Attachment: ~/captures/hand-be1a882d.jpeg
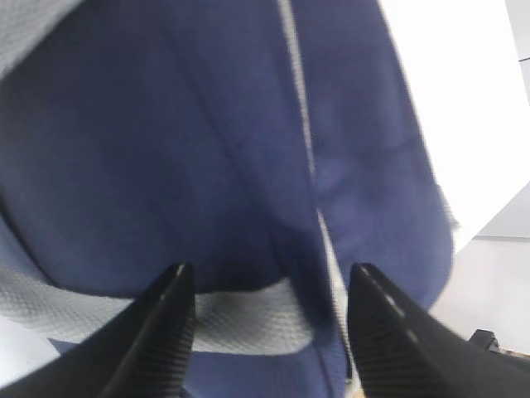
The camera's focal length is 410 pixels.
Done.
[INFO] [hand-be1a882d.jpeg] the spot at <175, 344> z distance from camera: 98 millimetres.
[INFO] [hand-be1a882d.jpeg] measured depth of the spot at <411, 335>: 80 millimetres.
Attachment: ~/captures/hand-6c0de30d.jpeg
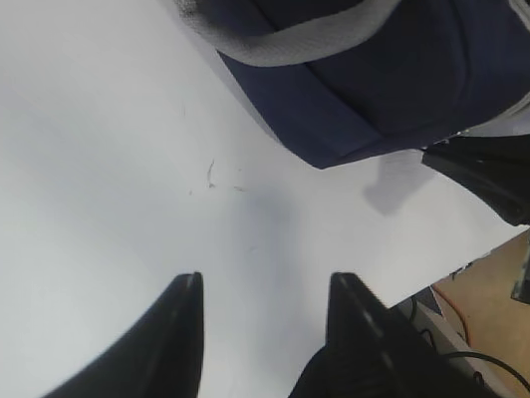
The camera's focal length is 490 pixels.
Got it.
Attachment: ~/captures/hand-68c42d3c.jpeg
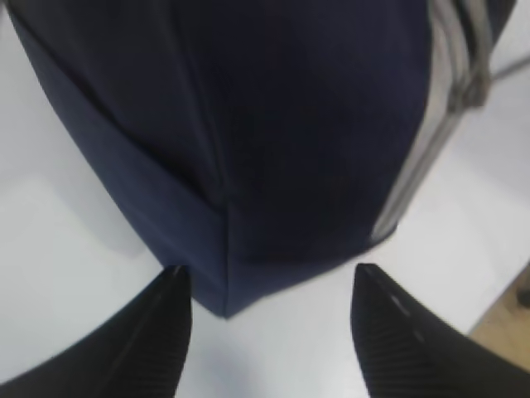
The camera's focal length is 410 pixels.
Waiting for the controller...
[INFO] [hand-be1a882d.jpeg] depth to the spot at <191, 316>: 112 millimetres.
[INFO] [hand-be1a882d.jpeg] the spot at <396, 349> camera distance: 83 millimetres.
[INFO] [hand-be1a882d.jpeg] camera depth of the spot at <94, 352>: 74 millimetres.
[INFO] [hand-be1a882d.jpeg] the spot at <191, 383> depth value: 139 millimetres.
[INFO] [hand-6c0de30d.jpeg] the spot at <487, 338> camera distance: 1773 millimetres.
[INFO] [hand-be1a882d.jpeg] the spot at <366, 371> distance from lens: 104 millimetres.
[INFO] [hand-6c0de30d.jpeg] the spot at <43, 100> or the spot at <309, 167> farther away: The spot at <309, 167>.
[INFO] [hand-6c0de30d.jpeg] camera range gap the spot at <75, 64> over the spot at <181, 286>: 138 millimetres.
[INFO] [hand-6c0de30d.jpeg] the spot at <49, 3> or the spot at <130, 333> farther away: The spot at <49, 3>.
